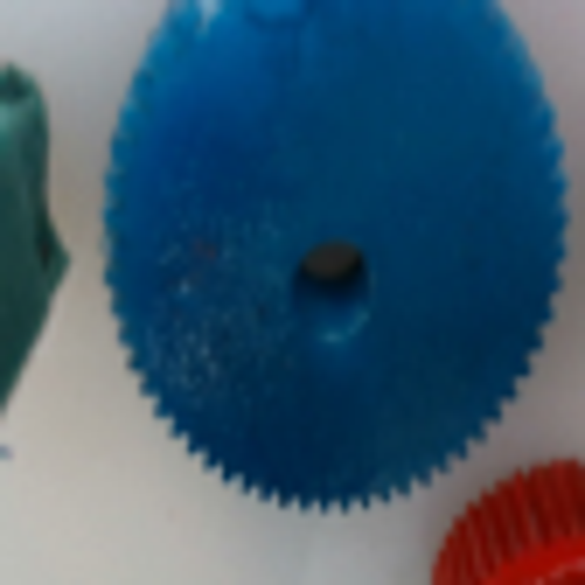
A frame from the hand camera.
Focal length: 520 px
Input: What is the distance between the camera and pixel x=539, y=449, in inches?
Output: 10.5 in
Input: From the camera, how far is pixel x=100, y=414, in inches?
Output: 10.8 in
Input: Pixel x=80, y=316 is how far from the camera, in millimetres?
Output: 254 mm
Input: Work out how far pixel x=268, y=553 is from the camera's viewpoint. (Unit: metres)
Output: 0.297 m
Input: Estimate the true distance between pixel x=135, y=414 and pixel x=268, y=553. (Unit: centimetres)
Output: 12.0 cm
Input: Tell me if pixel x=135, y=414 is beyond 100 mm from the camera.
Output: Yep
